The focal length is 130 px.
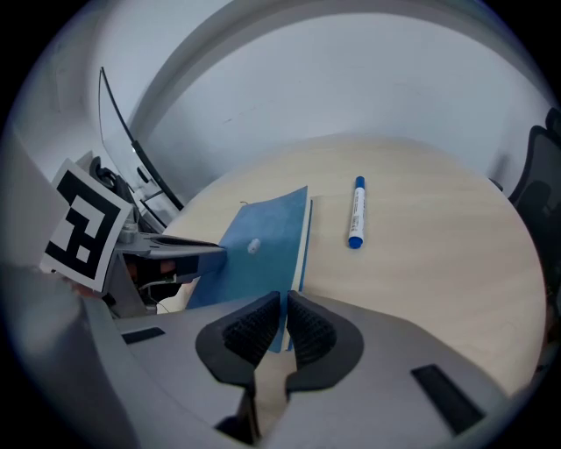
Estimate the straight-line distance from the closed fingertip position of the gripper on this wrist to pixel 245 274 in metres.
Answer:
0.054

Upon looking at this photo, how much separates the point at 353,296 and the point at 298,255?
71mm

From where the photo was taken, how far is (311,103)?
19.01 inches

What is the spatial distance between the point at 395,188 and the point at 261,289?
259mm

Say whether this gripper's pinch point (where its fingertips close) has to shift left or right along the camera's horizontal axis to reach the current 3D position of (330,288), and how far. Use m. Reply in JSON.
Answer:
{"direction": "right", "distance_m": 0.055}

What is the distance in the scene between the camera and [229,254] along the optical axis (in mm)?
186

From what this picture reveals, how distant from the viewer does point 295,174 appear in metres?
0.323

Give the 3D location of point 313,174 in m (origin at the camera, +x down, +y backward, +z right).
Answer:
(-0.120, -0.297, 0.072)

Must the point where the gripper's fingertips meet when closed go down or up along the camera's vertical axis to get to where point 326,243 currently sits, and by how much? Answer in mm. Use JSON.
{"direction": "up", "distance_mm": 30}

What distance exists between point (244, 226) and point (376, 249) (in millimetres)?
197

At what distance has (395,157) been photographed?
252mm

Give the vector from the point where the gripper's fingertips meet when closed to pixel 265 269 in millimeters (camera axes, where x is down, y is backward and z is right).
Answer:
(-3, -37, -13)

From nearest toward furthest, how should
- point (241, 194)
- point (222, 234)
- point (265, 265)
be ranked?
point (265, 265)
point (222, 234)
point (241, 194)

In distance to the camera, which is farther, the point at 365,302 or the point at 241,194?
the point at 241,194

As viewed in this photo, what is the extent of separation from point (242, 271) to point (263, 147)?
758 millimetres

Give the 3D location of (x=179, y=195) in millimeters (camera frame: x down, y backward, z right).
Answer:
(-335, -1292, -1203)

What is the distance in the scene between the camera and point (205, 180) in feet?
3.325

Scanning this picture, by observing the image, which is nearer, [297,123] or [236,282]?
[236,282]

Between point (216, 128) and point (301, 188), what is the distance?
0.806 m

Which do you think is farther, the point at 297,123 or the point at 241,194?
the point at 297,123

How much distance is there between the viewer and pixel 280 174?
35.3cm

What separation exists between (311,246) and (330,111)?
667mm

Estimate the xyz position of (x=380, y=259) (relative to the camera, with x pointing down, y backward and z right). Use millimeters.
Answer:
(37, -121, 105)

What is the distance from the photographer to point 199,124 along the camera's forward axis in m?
0.665

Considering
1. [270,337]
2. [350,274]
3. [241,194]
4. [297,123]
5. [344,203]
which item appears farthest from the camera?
[297,123]

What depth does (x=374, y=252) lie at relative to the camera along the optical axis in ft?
0.423

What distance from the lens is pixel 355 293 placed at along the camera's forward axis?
0.355 ft
